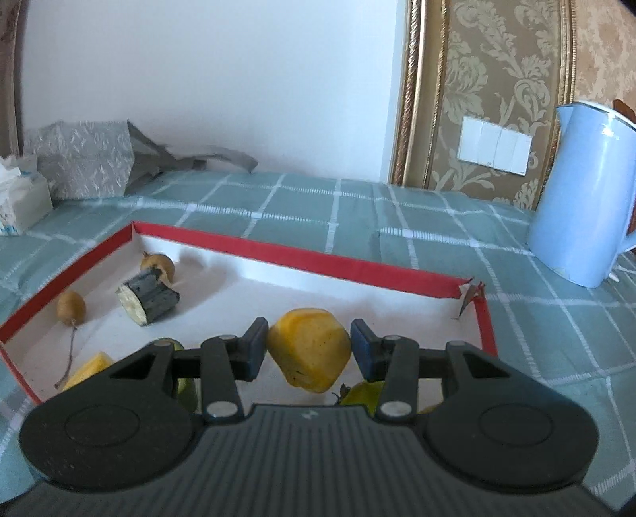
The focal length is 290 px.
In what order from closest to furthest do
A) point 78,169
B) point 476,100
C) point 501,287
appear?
point 501,287 < point 78,169 < point 476,100

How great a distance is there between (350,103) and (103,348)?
60.6 centimetres

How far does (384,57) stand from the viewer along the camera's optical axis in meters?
0.510

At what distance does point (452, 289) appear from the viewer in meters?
0.204

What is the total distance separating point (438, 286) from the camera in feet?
0.677

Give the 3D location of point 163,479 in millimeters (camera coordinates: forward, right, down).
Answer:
(34, -24, 38)

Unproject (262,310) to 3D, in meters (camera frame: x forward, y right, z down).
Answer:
(0.215, -0.034, 0.043)

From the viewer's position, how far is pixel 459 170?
52.5cm

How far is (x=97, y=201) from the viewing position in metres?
0.378

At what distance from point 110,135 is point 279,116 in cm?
36.5

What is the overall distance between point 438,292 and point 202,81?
2.143ft

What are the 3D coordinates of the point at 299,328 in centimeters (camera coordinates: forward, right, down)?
(11.7, -0.4, 3.0)

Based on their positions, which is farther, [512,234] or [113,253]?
[512,234]

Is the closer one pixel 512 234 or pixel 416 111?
pixel 512 234

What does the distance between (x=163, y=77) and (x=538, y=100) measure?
852 millimetres

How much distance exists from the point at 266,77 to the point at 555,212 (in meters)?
0.593

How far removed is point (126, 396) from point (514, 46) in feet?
2.319

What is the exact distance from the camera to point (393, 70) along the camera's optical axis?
511mm

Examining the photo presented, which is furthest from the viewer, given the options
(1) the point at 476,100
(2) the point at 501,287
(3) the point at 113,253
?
(1) the point at 476,100

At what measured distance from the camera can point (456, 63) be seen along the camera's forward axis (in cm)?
42.0

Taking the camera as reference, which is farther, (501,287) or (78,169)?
(78,169)

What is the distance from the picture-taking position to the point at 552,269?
0.954 feet

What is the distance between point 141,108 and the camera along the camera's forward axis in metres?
0.608
